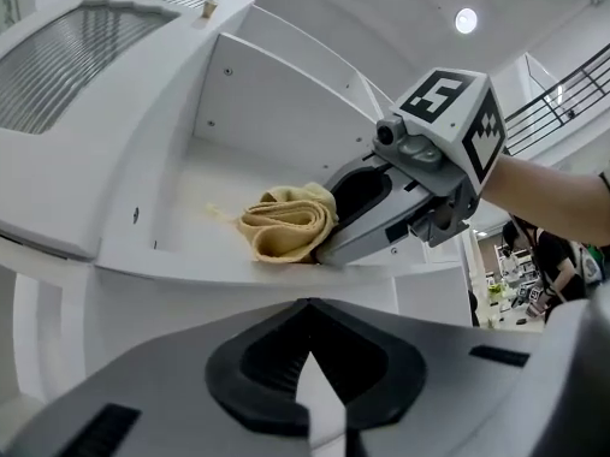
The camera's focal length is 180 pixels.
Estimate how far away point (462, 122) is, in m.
0.082
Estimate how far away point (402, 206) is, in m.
0.117
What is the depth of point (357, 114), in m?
0.351
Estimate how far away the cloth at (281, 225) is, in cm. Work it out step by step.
Physical size ≈ 7.3 cm
Endpoints: (238, 230), (336, 219)
Size in the image = √((336 - 238)² + (230 - 219)²) = 99 px
Distance from the camera = focal length × physical size / size in the image = 180 × 7.3 / 99 = 13.3 cm
